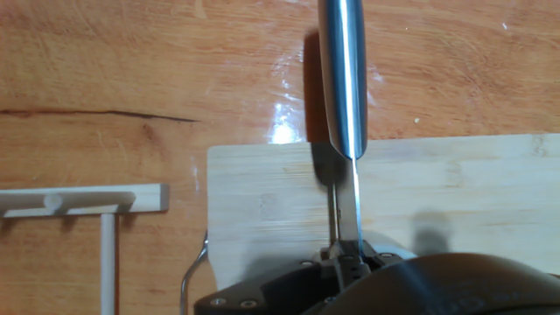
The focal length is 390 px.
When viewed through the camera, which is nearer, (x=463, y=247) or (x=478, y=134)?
(x=463, y=247)

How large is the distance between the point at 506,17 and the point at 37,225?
1.282 feet

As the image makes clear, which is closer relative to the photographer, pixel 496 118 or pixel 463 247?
pixel 463 247

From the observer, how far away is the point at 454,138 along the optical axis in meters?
0.283

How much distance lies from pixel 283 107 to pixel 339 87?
0.414 ft

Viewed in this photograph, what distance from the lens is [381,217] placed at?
277mm

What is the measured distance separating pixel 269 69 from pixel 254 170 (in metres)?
0.082

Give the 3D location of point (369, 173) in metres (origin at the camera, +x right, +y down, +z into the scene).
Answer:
(0.060, 0.010, 0.281)

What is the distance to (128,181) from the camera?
29.6 cm

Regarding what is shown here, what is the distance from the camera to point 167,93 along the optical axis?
0.304 m

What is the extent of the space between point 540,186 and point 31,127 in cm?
37.5

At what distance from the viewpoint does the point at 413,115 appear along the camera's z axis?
30.4cm

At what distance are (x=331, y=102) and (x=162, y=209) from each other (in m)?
0.156

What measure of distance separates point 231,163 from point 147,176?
2.66 inches

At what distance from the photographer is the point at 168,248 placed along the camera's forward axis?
290mm

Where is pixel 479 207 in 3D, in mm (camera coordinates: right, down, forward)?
(136, 34, 279)

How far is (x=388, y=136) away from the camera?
0.302 meters

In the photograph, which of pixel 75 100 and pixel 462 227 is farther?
pixel 75 100

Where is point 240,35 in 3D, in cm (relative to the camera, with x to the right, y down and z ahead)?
(-3.5, -9.7, 31.0)

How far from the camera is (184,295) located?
28.6 cm

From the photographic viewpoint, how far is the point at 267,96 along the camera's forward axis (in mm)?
305
